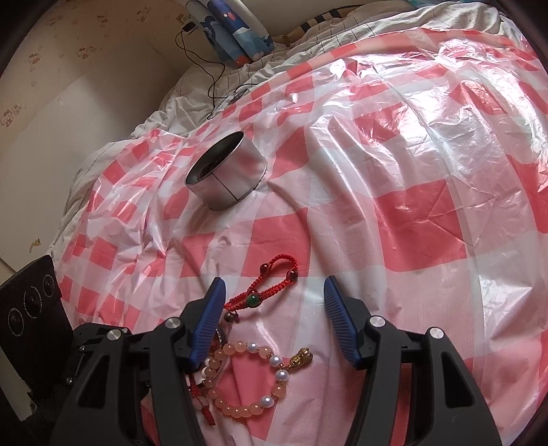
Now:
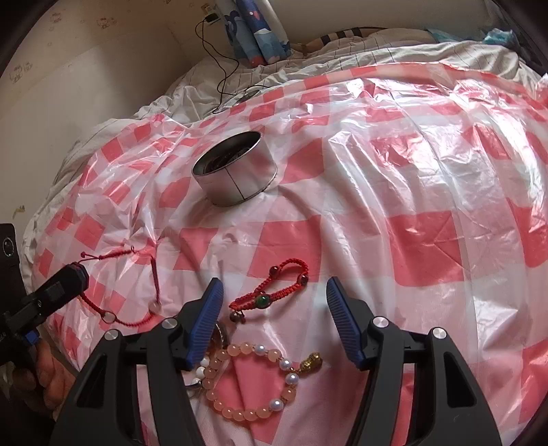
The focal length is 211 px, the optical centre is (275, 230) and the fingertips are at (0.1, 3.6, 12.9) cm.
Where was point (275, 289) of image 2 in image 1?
[267, 287]
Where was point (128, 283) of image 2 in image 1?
[142, 296]
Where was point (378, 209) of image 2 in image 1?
[363, 192]
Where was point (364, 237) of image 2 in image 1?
[350, 225]
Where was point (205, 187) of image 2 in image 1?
[199, 194]
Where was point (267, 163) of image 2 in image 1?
[255, 161]
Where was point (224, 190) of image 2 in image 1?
[216, 194]
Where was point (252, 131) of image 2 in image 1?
[238, 132]
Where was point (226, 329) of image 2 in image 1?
[225, 328]
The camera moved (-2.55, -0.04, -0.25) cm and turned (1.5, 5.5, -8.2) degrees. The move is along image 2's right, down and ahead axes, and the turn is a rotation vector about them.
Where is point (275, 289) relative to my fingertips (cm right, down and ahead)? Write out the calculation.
Same point in image 1: (267, 287)
Lens distortion: small
Corrected for the turn = (267, 287) rotated by (-1.5, -5.5, 8.2) degrees = (238, 290)
Disparity in x = 238 - 275 = -37 px
Pixels from centre = 238 - 275 = -37 px
Depth = (focal length · move right - pixels from centre · move ahead) / disparity = (211 · (-2.55) - (-37) · (-0.25)) / (-37) = (-538.05 - 9.25) / (-37) = -547.3 / (-37) = 14.8 cm
Right of the camera ≈ 0.0 cm
Down from the camera ≈ 4.3 cm
Offset = (right, down, depth) - fingertips = (0.0, 4.3, 14.8) - (0.1, 3.6, 12.9) = (-0.1, 0.7, 1.9) cm
Would closing now pinch that exact spot? no
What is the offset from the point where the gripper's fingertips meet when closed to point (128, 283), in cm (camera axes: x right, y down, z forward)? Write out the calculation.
Same point in image 1: (142, 296)
Lens distortion: significant, but it mostly cancels in the depth
Corrected for the turn = (142, 296) rotated by (-1.5, -5.5, 8.2) degrees = (101, 284)
Disparity in x = 101 - 128 = -27 px
Pixels from centre = 101 - 275 = -174 px
Depth = (focal length · move right - pixels from centre · move ahead) / disparity = (211 · (-2.55) - (-174) · (-0.25)) / (-27) = (-538.05 - 43.5) / (-27) = -581.55 / (-27) = 21.5 cm
Right of the camera ≈ -18.7 cm
Down from the camera ≈ 6.8 cm
Offset = (right, down, depth) - fingertips = (-18.7, 6.8, 21.5) - (0.1, 3.6, 12.9) = (-18.8, 3.2, 8.6) cm
Would closing now pinch that exact spot? no
